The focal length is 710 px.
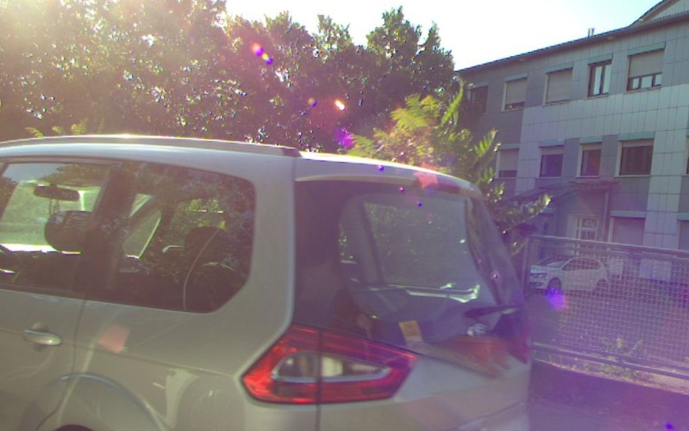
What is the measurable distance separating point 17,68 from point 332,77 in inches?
542

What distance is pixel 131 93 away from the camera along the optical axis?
33359 millimetres

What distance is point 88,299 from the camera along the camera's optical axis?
8.87ft

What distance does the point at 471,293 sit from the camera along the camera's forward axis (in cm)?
259

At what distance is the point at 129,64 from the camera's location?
31.5 m

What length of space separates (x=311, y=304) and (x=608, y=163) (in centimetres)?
2895

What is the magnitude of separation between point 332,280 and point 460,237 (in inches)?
26.1

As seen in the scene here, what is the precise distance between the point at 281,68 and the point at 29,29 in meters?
10.5

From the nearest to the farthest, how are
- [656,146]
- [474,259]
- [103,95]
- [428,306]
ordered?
1. [474,259]
2. [428,306]
3. [656,146]
4. [103,95]

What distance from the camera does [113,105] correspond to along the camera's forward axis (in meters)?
32.4

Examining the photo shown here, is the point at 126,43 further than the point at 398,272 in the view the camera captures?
Yes

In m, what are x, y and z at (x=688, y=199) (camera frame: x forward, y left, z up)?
(24.72, -12.68, 0.61)

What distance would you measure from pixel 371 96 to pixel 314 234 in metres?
34.3

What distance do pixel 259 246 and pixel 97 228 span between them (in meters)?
0.78

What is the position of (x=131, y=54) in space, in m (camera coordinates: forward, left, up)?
(31.24, 8.48, 6.26)

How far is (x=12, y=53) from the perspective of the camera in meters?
30.9

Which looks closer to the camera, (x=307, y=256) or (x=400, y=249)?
(x=307, y=256)

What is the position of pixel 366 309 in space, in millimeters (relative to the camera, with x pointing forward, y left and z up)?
(2252, -76, -284)

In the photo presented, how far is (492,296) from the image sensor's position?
121 inches

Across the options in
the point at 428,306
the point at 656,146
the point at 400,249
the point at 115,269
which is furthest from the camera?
the point at 656,146

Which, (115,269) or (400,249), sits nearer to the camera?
(400,249)

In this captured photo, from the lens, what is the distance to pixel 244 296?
2.22 m

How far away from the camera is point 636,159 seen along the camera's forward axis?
32525 millimetres
